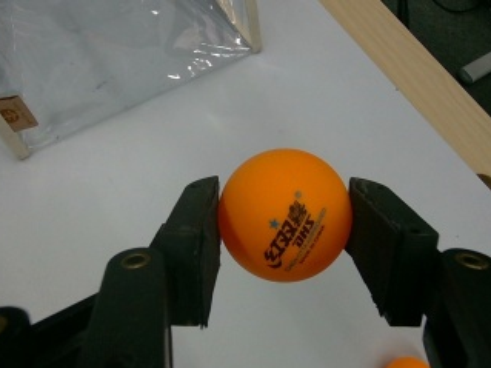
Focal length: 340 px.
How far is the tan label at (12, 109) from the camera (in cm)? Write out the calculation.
Real size ≈ 2.8 cm
Edges: (4, 97), (27, 129)
Size in pixels = √((27 − 4)² + (129 − 97)²) = 39 px
Distance = focal length × real size ÷ size in pixels = 340 × 2.8 ÷ 39 = 24.4 cm
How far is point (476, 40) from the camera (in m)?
1.338
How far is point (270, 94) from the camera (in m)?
0.336
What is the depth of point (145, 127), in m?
0.305
